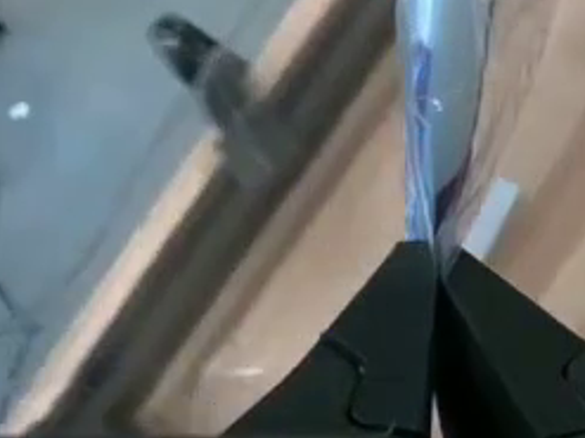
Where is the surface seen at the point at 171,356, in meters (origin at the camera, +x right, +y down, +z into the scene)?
(-0.043, 0.050, 0.291)

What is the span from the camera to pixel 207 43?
26.9 cm

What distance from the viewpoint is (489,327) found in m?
0.078

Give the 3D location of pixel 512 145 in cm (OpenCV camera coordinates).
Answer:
(7.4, -2.5, 25.0)

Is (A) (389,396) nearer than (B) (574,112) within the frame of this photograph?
Yes

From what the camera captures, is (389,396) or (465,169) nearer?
(389,396)

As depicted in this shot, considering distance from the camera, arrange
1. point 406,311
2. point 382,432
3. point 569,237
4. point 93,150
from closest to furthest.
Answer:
point 382,432 → point 406,311 → point 569,237 → point 93,150

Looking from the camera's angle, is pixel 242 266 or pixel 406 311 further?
pixel 242 266

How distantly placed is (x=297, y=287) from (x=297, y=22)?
0.093 metres

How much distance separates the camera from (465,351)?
8.2 centimetres

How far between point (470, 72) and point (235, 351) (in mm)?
199

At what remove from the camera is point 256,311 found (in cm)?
27.9

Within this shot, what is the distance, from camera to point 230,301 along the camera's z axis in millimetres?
284

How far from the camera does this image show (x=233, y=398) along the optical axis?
0.909 feet

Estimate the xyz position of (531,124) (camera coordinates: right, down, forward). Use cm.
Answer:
(8.0, -3.2, 24.8)

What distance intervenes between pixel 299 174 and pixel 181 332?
0.073 meters

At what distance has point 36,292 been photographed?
1569 millimetres

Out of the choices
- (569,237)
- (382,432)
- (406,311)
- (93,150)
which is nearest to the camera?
(382,432)

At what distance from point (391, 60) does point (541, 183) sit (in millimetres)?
70

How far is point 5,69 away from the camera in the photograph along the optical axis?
1.734 metres

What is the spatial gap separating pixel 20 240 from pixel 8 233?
36mm

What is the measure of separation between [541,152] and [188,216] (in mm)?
123

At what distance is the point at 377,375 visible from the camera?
6.8cm
